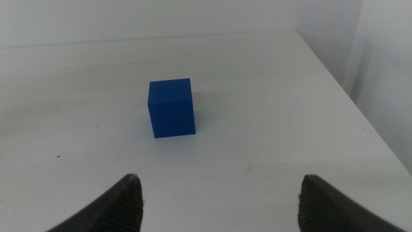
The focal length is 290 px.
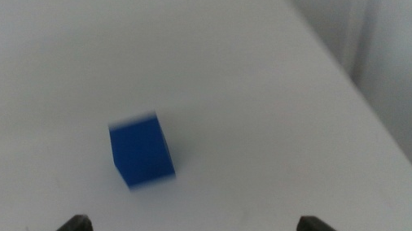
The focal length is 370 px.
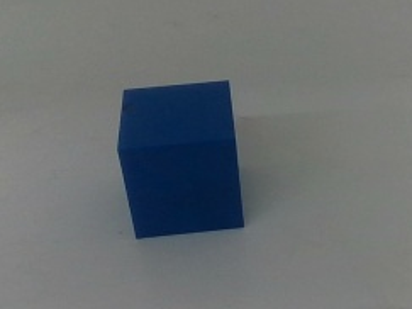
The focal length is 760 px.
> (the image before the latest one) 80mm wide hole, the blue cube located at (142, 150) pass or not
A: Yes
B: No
A
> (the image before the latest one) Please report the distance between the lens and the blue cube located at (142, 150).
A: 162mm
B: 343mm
B
